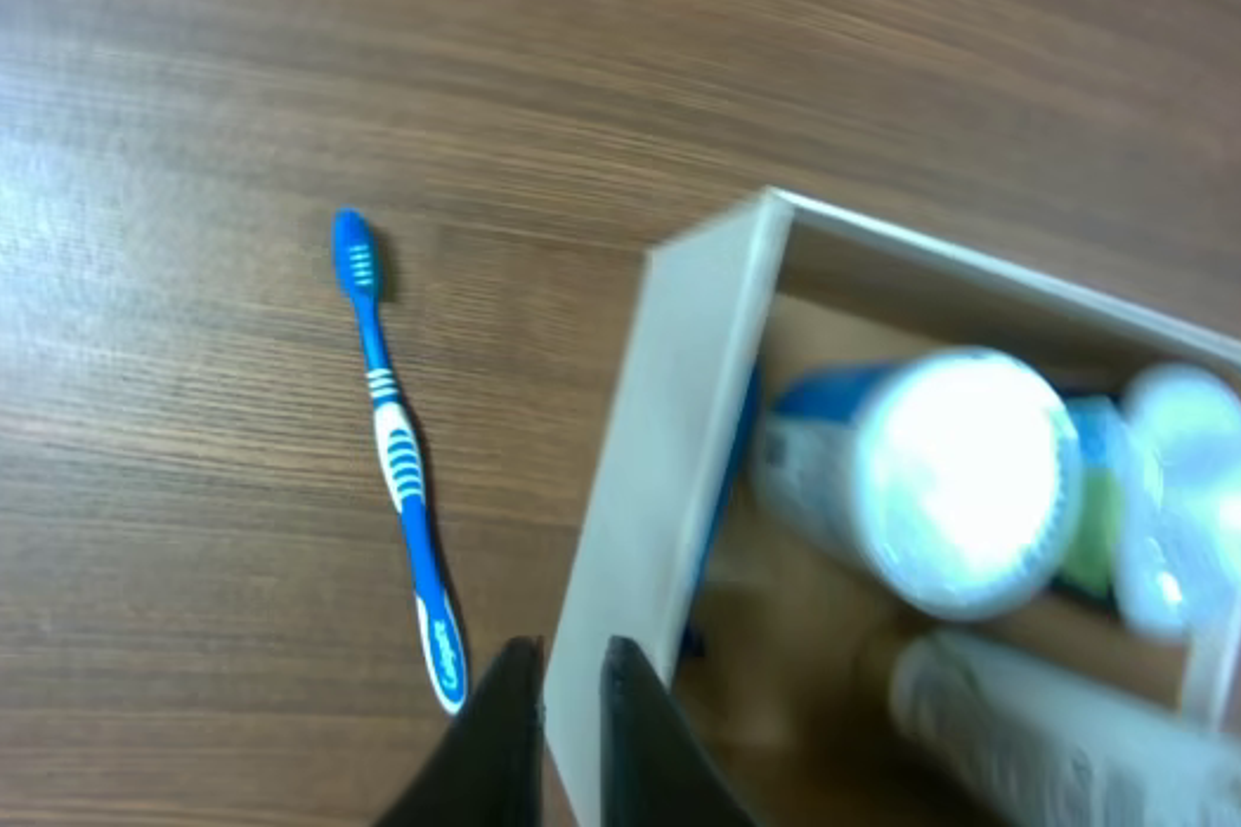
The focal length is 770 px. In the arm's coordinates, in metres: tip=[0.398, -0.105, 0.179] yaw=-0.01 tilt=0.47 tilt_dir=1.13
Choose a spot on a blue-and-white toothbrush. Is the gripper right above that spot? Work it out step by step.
Blue-and-white toothbrush: at (358, 272)
Where the gripper would land: (469, 479)
Offset right in the picture ≈ -0.039 m
Offset up in the picture ≈ 0.074 m
Picture right, in the arm's axes = (cos(yaw), sin(yaw)) = (cos(-0.01), sin(-0.01)) = (1.000, -0.010)
Picture up, in the arm's axes = (-sin(yaw), cos(yaw)) = (0.010, 1.000)
Move = offset right × picture right + offset up × picture up = -0.039 × (1.000, -0.010) + 0.074 × (0.010, 1.000) = (-0.038, 0.074) m
New position = tip + move = (0.398, -0.105) + (-0.038, 0.074) = (0.360, -0.031) m
Distance to move = √((-0.038)² + 0.074²) = 0.083 m
Lined up (within 0.02 m)? 0.083 ≥ 0.02, so no
